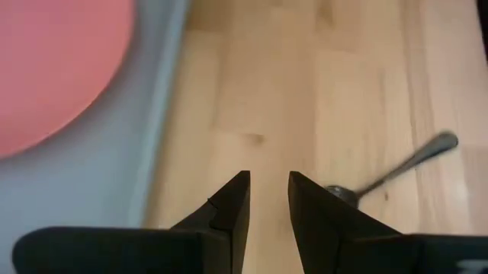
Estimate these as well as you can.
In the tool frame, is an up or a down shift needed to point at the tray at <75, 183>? down
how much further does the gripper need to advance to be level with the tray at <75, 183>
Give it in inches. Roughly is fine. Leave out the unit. 3
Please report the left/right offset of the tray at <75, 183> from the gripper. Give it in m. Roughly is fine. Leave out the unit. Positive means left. 0.15
